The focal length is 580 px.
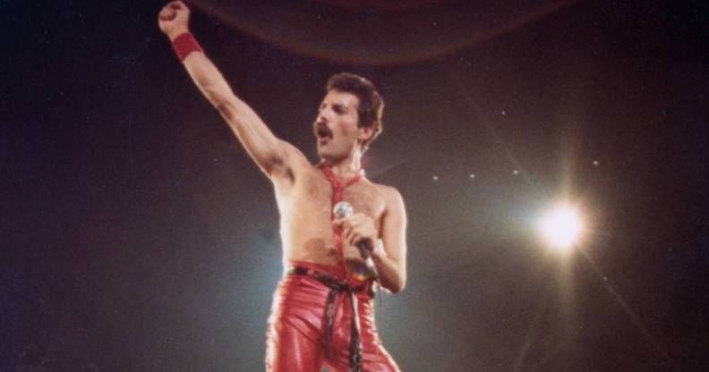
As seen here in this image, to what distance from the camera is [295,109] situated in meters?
5.58

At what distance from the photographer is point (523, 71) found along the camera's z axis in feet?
18.0

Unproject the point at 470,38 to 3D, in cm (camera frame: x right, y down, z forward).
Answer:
(106, -135, 531)

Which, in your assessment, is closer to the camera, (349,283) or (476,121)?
(349,283)

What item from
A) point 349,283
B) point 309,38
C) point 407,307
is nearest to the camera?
point 349,283

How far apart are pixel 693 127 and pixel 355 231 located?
4910 millimetres

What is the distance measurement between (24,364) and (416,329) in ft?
12.6

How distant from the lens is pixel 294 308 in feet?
7.43

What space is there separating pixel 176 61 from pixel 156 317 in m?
2.38

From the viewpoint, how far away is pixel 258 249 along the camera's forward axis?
569 cm

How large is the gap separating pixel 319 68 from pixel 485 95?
1.64 m

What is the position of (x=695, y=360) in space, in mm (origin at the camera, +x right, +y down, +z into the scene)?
(3371, 1732, 5773)

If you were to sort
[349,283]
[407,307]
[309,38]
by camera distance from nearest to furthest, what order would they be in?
[349,283]
[309,38]
[407,307]

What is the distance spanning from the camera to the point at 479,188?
616cm

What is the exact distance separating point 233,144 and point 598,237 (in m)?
3.81

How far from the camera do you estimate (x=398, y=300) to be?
6066 mm

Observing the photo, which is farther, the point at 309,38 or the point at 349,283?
the point at 309,38

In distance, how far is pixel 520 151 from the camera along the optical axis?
19.4 feet

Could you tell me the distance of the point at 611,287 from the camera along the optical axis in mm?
6059

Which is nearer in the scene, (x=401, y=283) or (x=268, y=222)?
(x=401, y=283)

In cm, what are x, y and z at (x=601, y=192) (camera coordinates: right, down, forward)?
(253, 7, 598)

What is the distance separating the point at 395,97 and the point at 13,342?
4.32 m

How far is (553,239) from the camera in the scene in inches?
240
